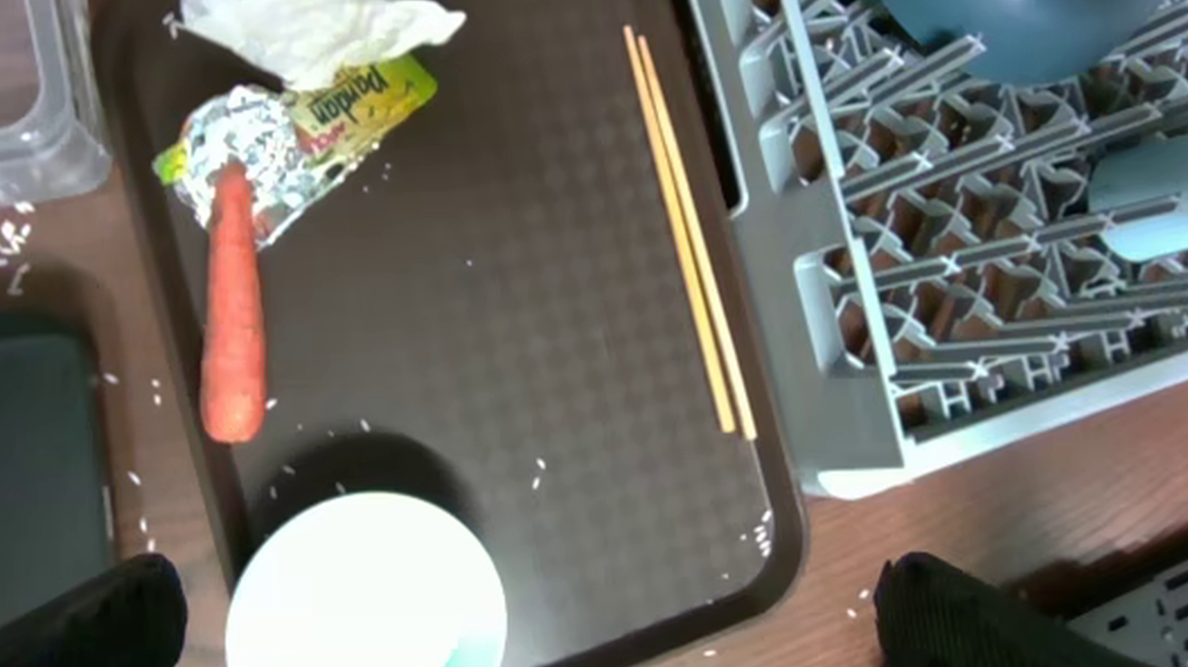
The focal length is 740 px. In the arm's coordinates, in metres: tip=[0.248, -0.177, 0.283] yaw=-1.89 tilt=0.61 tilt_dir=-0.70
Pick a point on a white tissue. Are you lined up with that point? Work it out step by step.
White tissue: at (312, 5)
Where the gripper would land if lowered vertically: (387, 458)
Gap right in the image ≈ -0.045 m
Gap up in the image ≈ 0.222 m
Image right, in the arm's axes = (cos(yaw), sin(yaw)) = (cos(-1.89), sin(-1.89)) = (-0.314, -0.949)
Image up, in the arm's axes = (-sin(yaw), cos(yaw)) = (0.949, -0.314)
Move = gap right * image right + gap up * image up = -0.045 * (-0.314, -0.949) + 0.222 * (0.949, -0.314) = (0.225, -0.027) m
New position = tip + move = (0.248, -0.177) + (0.225, -0.027) = (0.473, -0.204) m
Length of the move = sqrt(0.225^2 + (-0.027)^2) = 0.227 m
Lined up (within 0.02 m)? 0.227 >= 0.02, so no
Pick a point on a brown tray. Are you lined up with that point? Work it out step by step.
Brown tray: at (488, 352)
Where the gripper would land if lowered vertically: (387, 458)
Gap right in the image ≈ 0.050 m
Gap up in the image ≈ 0.055 m
Image right, in the arm's axes = (cos(yaw), sin(yaw)) = (cos(-1.89), sin(-1.89)) = (-0.314, -0.949)
Image up, in the arm's axes = (-sin(yaw), cos(yaw)) = (0.949, -0.314)
Move = gap right * image right + gap up * image up = 0.050 * (-0.314, -0.949) + 0.055 * (0.949, -0.314) = (0.036, -0.065) m
New position = tip + move = (0.248, -0.177) + (0.036, -0.065) = (0.284, -0.242) m
Length of the move = sqrt(0.036^2 + (-0.065)^2) = 0.074 m
Lined up (within 0.02 m)? 0.074 >= 0.02, so no
